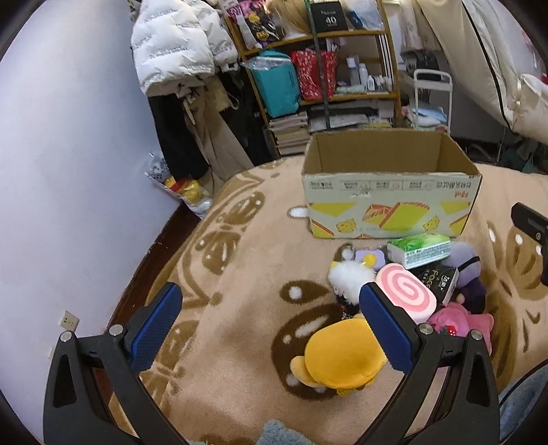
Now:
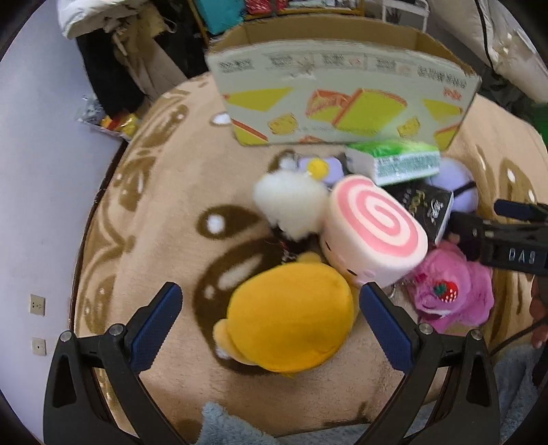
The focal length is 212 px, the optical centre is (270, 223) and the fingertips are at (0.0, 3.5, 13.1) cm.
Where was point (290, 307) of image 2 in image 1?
[347, 344]
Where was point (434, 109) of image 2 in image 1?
[449, 208]
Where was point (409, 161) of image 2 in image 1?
[428, 251]
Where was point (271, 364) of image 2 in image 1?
[331, 382]
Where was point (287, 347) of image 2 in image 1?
[343, 370]
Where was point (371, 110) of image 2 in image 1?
[405, 215]
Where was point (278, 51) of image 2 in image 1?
[349, 179]
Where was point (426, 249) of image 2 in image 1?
[435, 307]
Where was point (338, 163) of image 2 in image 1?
[382, 253]
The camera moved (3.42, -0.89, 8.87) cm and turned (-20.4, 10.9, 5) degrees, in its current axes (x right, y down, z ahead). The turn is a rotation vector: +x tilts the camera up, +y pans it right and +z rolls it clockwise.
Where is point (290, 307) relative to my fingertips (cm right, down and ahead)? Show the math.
Match in image 1: (347, 344)
Lens distortion: too large to triangulate
Depth by eye ≈ 12.3 cm
Right of the camera ≈ 1.2 cm
Down from the camera ≈ 5.2 cm
From the fingertips = (right, down, depth) − fingertips = (1.2, 5.2, 12.3) − (0.0, 3.5, 13.1) = (1.2, 1.7, -0.8) cm
If I closed now, would that point be between the fingertips? maybe
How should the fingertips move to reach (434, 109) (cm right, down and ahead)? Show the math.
Match in image 1: (449, 208)
Lens distortion: too large to triangulate
Depth by eye ≈ 13.0 cm
Right of the camera ≈ 15.2 cm
Down from the camera ≈ -10.6 cm
From the fingertips = (right, down, depth) − fingertips = (15.2, -10.6, 13.0) − (0.0, 3.5, 13.1) = (15.2, -14.1, -0.1) cm
If I closed now, would that point be between the fingertips? no
